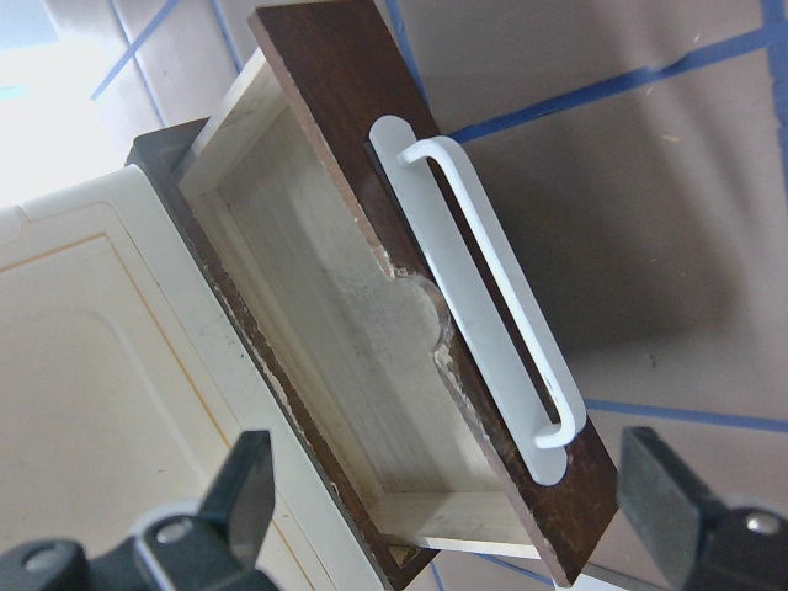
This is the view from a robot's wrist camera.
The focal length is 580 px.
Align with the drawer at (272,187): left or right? left
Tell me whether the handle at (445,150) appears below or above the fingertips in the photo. above
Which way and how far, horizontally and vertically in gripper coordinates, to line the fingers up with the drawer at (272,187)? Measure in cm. 11.2 to the left, 6.0 up
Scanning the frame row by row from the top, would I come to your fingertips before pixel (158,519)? yes
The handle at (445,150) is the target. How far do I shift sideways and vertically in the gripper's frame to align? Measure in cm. 0.4 to the right, 8.0 up
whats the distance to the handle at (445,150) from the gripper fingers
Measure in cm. 14.6
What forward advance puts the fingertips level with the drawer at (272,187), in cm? 27.2
